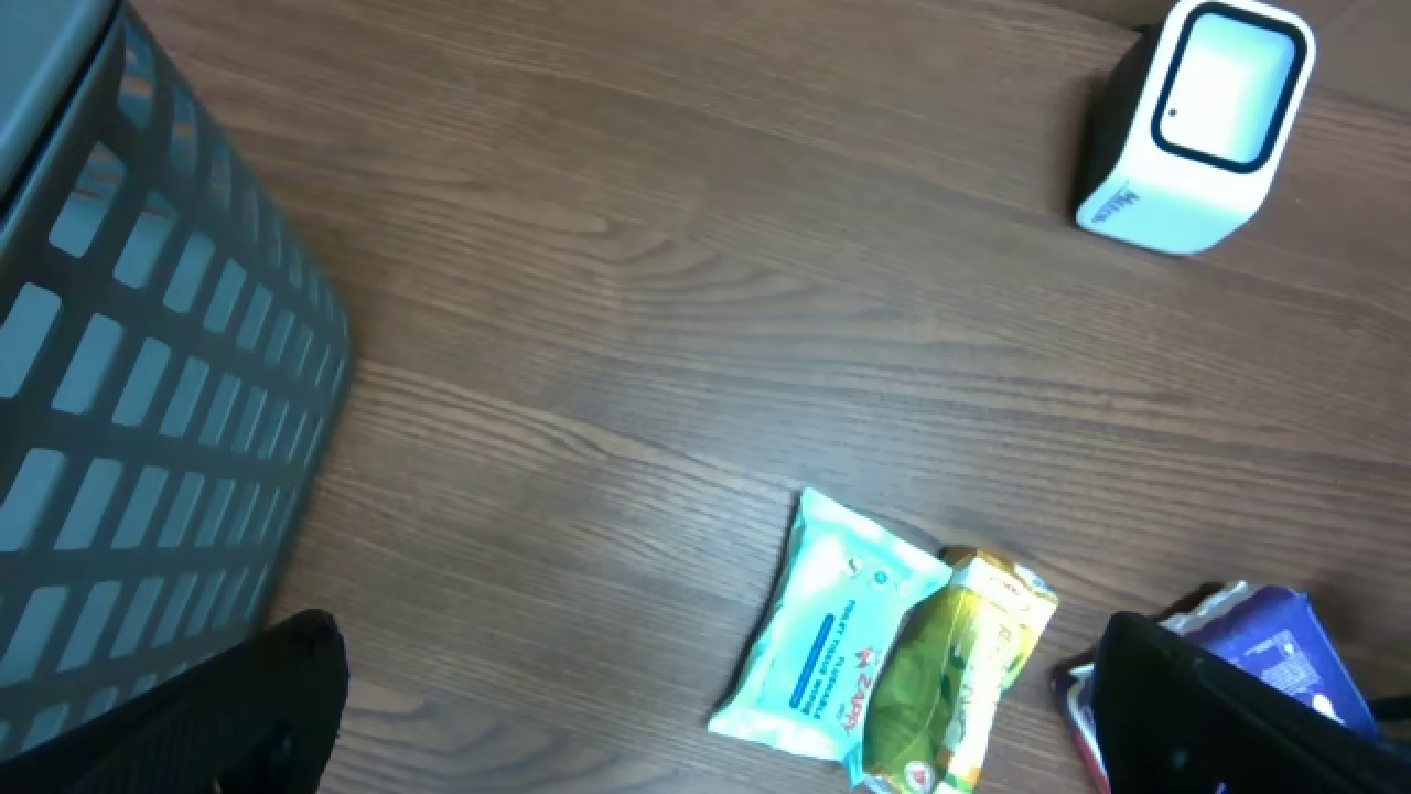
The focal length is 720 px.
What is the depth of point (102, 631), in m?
0.22
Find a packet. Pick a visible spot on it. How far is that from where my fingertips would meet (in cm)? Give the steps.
Where the fingertips would meet: pixel (702, 653), depth ~ 9.5 cm
Packet: pixel (854, 576), depth ~ 37.3 cm
Forward = object depth - fingertip depth = 37.3 - 9.5 = 27.8 cm
Right of the fingertips ~ 7.6 cm
Down from the fingertips ~ 5.8 cm
Distance = sqrt(forward**2 + right**2 + down**2) = sqrt(27.8**2 + 7.6**2 + 5.8**2) = 29.4 cm
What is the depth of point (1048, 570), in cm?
41.0
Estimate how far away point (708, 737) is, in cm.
37.5
